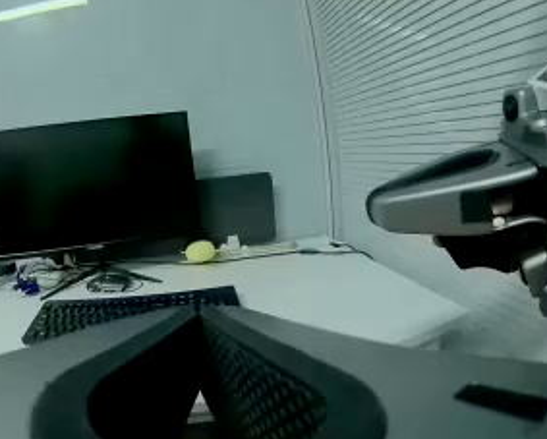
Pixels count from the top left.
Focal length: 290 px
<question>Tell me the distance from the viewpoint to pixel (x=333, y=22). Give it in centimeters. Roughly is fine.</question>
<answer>87 centimeters.</answer>
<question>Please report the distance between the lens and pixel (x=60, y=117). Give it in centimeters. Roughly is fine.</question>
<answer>76 centimeters.</answer>
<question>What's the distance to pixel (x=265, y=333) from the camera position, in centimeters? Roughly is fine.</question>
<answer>9 centimeters.</answer>
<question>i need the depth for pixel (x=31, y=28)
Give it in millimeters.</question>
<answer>654 millimeters.</answer>
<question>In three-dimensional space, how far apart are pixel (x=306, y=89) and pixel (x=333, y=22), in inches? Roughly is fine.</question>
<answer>10 inches.</answer>
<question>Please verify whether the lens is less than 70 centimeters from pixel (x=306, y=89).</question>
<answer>No.</answer>
